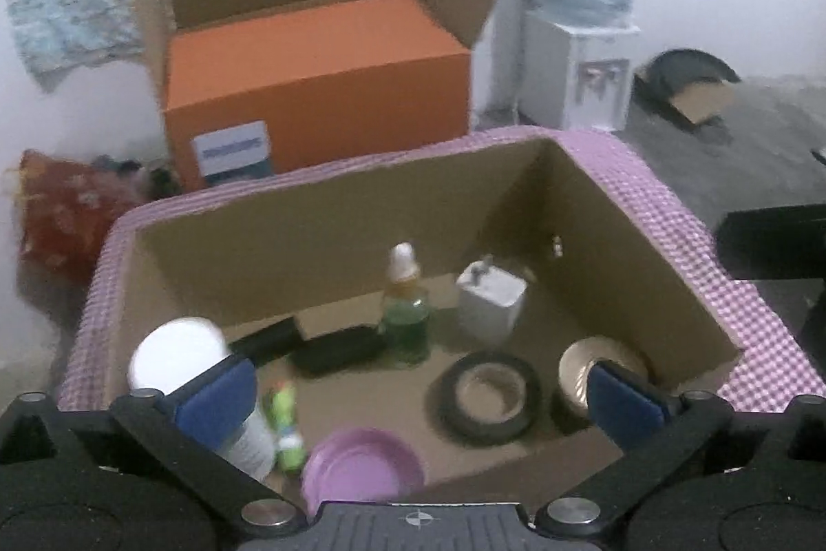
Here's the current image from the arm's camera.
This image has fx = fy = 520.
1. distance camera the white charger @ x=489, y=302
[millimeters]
332 mm
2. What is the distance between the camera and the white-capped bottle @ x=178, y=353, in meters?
0.23 m
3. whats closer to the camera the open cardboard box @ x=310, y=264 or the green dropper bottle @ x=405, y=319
the green dropper bottle
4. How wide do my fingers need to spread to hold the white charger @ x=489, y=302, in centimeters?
5 cm
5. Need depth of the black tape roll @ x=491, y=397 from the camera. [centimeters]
33 cm
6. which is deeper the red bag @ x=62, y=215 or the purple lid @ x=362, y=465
the red bag
